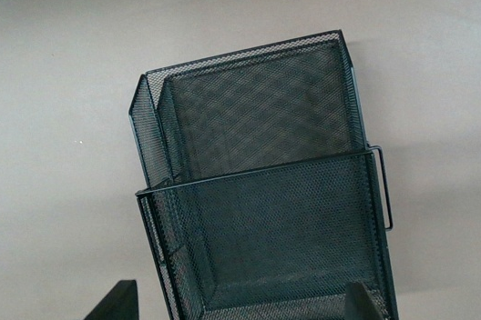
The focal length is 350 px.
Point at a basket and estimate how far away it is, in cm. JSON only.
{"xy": [260, 203], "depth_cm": 51.3}
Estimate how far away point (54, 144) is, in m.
0.54
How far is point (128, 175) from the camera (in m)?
0.53
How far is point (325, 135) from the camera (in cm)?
49.0
